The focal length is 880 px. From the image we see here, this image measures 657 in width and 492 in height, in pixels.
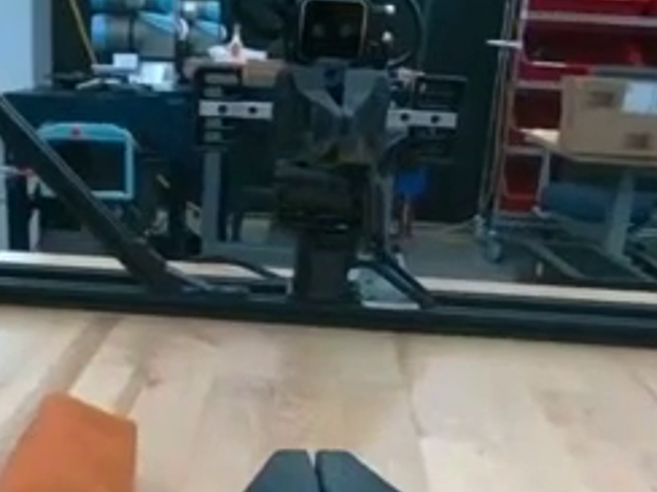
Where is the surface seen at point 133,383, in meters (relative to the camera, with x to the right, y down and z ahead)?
(-0.138, 0.096, 0.600)

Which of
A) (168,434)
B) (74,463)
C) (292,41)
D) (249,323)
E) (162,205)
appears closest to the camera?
(74,463)

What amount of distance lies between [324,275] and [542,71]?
10.635 ft

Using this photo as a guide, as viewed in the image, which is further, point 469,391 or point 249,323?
point 249,323

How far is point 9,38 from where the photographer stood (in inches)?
164.66

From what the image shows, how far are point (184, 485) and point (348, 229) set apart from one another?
1.095 ft

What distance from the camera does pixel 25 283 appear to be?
2.468ft

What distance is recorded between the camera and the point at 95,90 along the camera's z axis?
254.2cm

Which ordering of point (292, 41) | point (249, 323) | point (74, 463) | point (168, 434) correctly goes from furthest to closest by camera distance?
point (249, 323), point (292, 41), point (168, 434), point (74, 463)

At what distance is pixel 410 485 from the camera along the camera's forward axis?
49.3cm

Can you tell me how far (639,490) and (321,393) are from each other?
0.213m

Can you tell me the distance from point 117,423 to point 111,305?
0.303 metres

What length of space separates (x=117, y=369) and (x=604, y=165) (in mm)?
2502

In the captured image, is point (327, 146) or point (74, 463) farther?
point (327, 146)

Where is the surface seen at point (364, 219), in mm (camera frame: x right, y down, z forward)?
(28, -21, 744)

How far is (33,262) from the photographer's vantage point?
829mm

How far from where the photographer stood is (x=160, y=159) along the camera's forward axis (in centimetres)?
252.4

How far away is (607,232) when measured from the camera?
10.720 feet

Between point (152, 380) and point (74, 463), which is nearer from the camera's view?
point (74, 463)

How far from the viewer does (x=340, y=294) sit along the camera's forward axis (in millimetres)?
769

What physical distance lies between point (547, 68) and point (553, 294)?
3.106 meters

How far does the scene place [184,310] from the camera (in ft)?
2.474

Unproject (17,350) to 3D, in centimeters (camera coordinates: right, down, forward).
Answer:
(-23.8, 7.9, 64.3)
